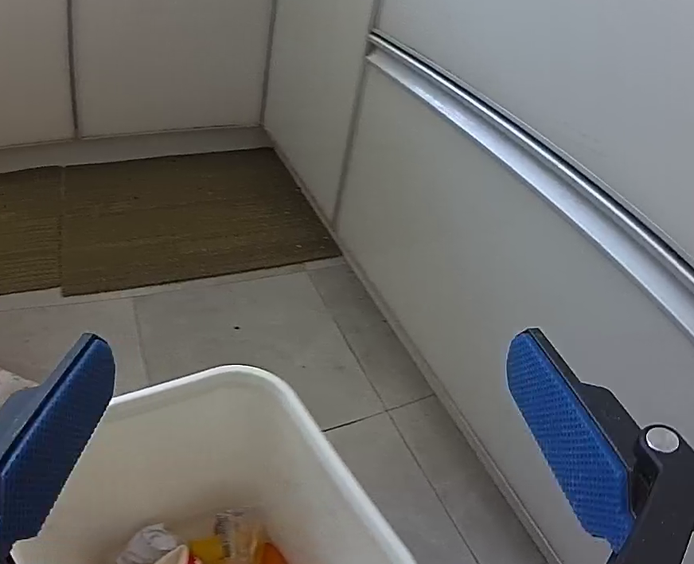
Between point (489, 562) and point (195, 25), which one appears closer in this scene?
point (489, 562)

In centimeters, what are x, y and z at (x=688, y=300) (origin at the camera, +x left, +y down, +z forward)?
(-24.3, 2.4, 29.0)

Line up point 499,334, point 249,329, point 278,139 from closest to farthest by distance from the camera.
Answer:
point 499,334 → point 249,329 → point 278,139

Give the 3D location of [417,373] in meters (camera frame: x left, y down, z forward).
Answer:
(-0.105, 0.137, 0.719)

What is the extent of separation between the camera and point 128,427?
31.7 cm

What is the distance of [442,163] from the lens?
513mm

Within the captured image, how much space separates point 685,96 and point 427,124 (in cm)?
30.7

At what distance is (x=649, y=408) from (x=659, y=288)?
0.317 feet

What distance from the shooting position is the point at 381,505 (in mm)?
556

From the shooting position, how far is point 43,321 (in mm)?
640

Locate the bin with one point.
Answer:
(294,499)

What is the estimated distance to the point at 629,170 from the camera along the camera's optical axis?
315mm

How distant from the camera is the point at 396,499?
0.56 meters

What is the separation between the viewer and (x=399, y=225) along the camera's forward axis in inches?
24.22

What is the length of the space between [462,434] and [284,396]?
32.9cm

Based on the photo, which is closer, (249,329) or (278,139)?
(249,329)

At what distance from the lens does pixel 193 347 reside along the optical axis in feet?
2.23

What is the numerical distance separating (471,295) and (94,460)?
0.39 m
